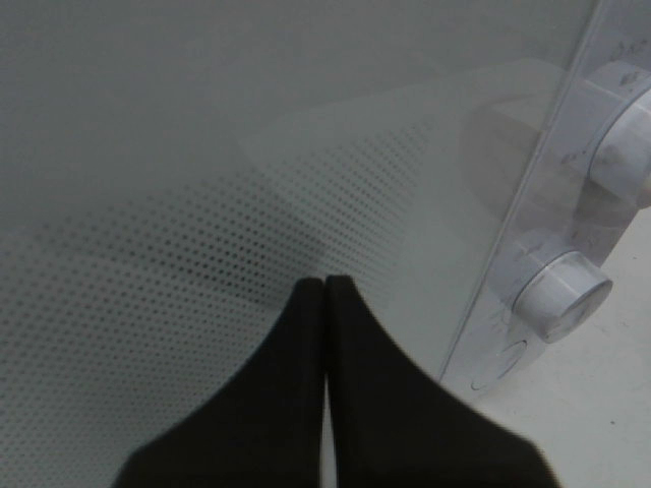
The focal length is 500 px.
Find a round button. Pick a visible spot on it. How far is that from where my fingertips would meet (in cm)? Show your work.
Where the fingertips would meet: at (323, 353), depth ≈ 12.1 cm
Round button: at (571, 287), depth ≈ 19.4 cm
Forward = object depth − fingertip depth = 19.4 − 12.1 = 7.3 cm
Right of the fingertips ≈ 9.5 cm
Down from the fingertips ≈ -0.7 cm
Straight-line distance = √(forward² + right² + down²) = √(7.3² + 9.5² + (-0.7)²) = 12.0 cm
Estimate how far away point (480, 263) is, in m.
0.172
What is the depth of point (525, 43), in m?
0.123
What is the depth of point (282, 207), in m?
0.111
